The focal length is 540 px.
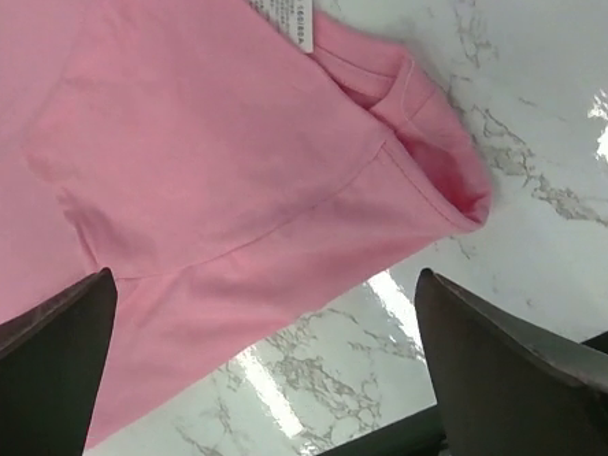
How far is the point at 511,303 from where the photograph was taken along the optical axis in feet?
0.841

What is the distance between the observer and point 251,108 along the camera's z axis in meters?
0.283

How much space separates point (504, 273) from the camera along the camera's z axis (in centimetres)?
25.4

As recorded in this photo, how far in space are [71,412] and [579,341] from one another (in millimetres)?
220

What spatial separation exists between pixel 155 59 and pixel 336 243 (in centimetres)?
14.7

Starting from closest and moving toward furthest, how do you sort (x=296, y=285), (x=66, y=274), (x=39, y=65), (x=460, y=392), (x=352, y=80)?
1. (x=460, y=392)
2. (x=352, y=80)
3. (x=296, y=285)
4. (x=39, y=65)
5. (x=66, y=274)

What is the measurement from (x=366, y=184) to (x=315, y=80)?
0.190ft

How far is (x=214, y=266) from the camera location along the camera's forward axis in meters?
0.317

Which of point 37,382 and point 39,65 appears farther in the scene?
point 39,65

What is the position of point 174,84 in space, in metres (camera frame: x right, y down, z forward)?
(-0.074, -0.082, 0.299)

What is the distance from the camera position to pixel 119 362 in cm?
36.7

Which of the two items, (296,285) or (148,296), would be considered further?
(148,296)

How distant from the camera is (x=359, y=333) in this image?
0.291 m

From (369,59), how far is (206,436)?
0.842ft

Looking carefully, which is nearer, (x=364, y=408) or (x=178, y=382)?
(x=364, y=408)

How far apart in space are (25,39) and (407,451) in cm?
34.6

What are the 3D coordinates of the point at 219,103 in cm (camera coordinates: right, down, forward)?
(-4.7, -6.9, 29.0)

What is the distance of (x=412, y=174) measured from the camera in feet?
0.827

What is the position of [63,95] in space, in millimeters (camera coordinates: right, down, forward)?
(-155, -86, 332)

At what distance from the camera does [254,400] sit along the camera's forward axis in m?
0.330

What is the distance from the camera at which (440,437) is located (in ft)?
0.968

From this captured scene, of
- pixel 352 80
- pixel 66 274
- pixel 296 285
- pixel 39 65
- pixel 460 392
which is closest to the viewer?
pixel 460 392

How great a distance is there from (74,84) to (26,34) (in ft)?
0.169
